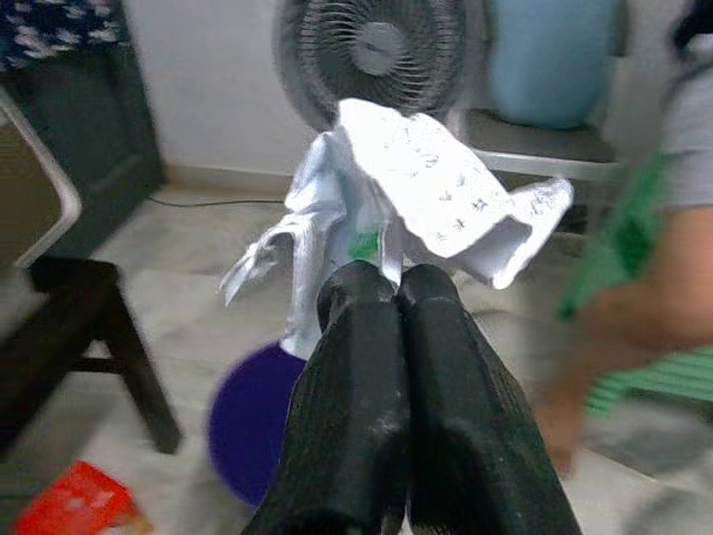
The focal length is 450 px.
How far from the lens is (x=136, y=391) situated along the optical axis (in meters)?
0.74

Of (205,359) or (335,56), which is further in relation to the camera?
(205,359)

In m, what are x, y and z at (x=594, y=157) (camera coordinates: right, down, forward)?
(0.521, -0.233, 0.979)

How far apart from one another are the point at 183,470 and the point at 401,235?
0.88m

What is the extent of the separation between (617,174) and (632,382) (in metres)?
0.43

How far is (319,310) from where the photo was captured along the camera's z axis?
0.10 m

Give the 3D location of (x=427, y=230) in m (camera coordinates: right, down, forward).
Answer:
(0.017, -0.008, 0.107)

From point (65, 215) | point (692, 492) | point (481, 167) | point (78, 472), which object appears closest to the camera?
point (481, 167)

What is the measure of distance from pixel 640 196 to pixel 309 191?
36.93 inches

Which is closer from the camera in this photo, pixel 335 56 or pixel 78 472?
pixel 335 56

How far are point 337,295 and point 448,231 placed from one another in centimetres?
3.2

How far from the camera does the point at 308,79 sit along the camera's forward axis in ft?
1.92

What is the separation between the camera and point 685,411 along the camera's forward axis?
92.1cm

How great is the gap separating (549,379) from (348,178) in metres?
1.01

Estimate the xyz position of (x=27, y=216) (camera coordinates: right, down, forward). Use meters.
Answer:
(-0.339, -0.050, 0.470)

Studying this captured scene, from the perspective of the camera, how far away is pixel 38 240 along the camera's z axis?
1.579 ft

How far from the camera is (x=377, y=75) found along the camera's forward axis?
1.870 ft

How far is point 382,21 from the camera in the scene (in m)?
0.55

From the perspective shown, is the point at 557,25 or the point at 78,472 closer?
the point at 78,472

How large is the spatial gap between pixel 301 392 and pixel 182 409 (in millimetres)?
958

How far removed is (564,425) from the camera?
2.752 feet

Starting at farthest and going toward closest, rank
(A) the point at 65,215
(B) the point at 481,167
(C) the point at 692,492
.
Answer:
(C) the point at 692,492 → (A) the point at 65,215 → (B) the point at 481,167

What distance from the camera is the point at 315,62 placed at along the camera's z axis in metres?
0.57
